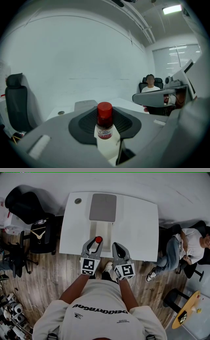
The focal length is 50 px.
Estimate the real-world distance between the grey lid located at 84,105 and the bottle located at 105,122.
That's roughly 0.333 m.
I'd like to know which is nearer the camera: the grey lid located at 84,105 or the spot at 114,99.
Pretty sure it's the grey lid located at 84,105.
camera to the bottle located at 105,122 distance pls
0.089 m or so.
